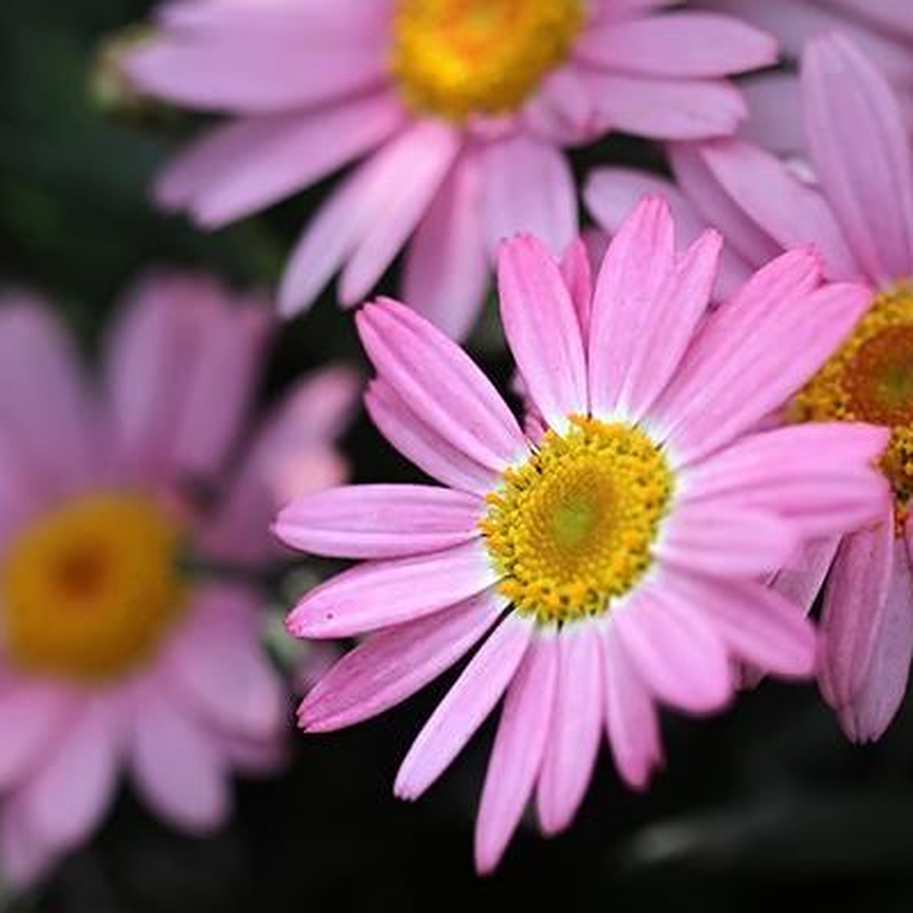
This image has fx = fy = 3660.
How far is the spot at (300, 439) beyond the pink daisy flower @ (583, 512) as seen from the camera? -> 66 millimeters
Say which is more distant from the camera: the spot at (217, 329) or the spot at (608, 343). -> the spot at (217, 329)
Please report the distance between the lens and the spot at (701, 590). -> 254 millimeters
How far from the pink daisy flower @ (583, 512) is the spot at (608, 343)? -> 13 millimeters
